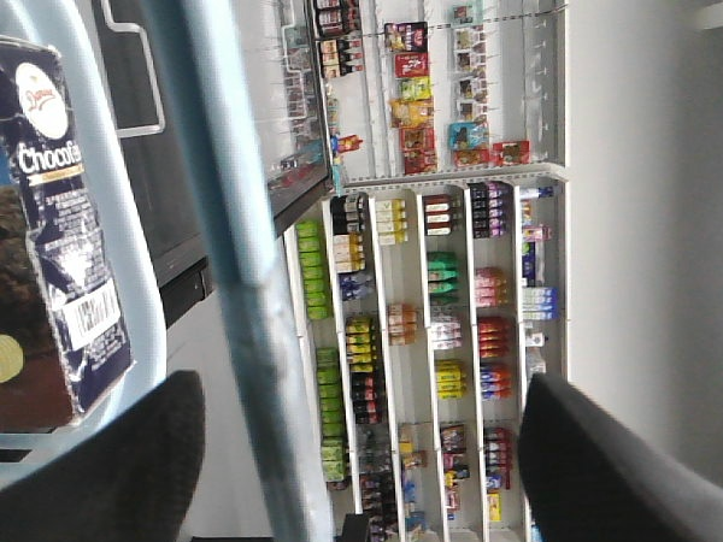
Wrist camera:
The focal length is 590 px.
Please tell me how far I should go up or down in the gripper's own frame to center on the light blue basket handle located at x=235, y=241.
=> 1.8 inches up
Tell me how much farther the gripper must advance to line up with the cookies located at x=54, y=241.
=> 3.2 inches
Estimate how far the cookies located at x=54, y=241 sits to the left or right of the gripper tips.
=> 3.9 inches left
In the eye-in-hand camera, how far vertically is the cookies located at x=54, y=241 from the gripper's approach line?
=> 0.3 inches up
